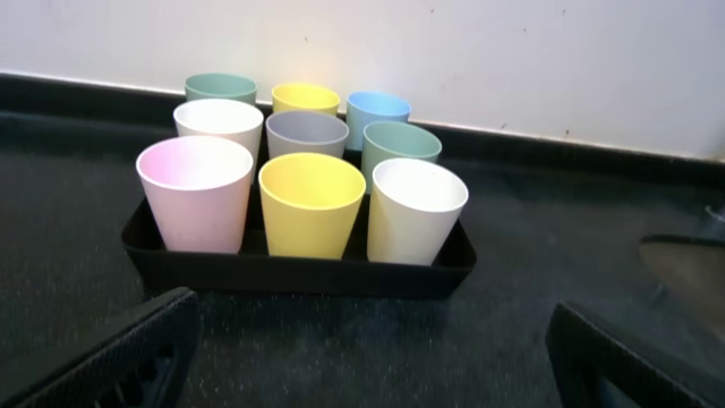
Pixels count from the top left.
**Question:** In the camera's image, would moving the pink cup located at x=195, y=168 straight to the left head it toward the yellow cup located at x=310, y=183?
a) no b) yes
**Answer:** a

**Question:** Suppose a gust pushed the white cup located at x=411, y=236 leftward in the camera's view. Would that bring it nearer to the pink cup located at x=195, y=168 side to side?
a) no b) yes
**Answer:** b

